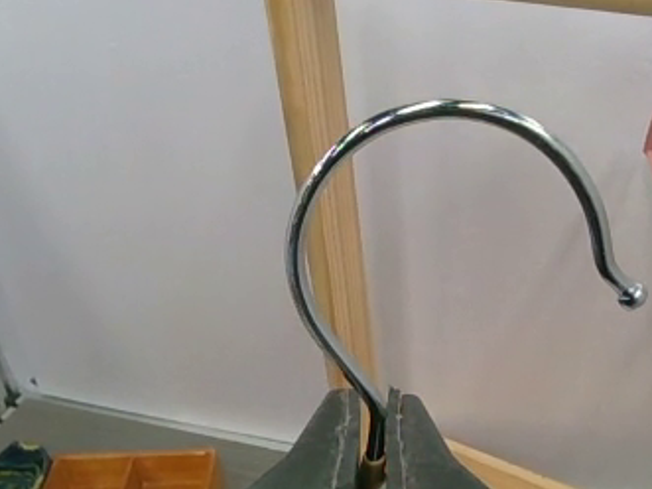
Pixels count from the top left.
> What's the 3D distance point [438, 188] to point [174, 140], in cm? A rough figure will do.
Approx. 25 centimeters.
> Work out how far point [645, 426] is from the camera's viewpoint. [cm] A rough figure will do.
Approx. 71 centimeters.
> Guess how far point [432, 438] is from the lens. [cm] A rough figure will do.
Approx. 11 centimeters.
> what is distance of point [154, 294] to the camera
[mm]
Approx. 855 millimeters.
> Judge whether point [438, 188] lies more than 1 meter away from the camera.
No.
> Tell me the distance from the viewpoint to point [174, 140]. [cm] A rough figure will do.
Approx. 74 centimeters.
